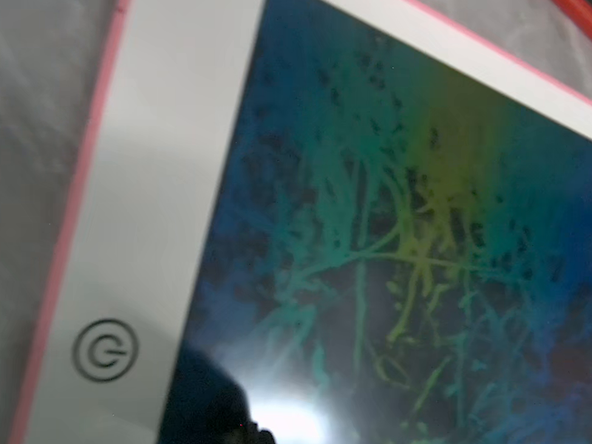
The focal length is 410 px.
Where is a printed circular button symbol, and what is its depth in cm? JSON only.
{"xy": [105, 350], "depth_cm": 8.8}
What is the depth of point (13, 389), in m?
0.084
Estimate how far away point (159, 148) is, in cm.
8.9
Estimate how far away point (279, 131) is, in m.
0.098
